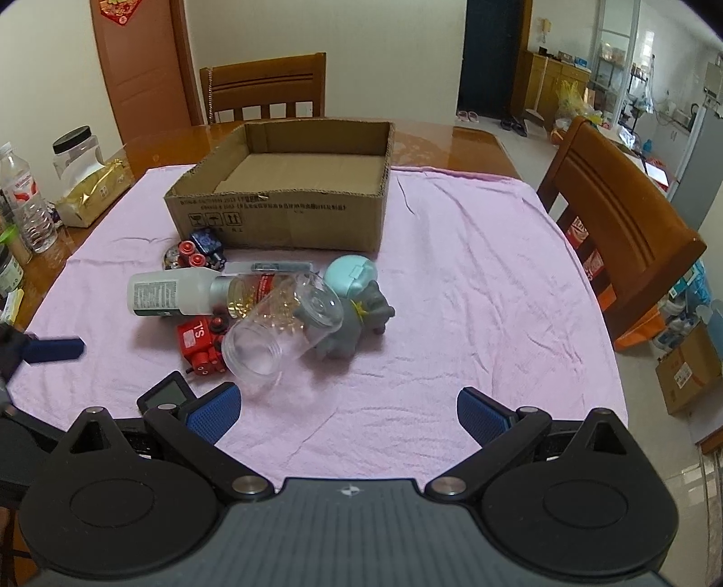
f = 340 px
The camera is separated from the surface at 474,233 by 38.8 cm.
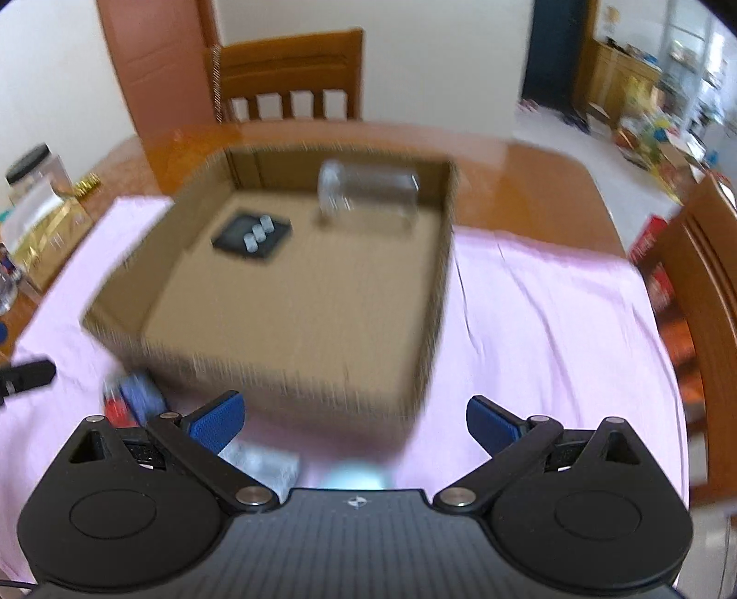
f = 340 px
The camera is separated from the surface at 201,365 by 17.2 cm.
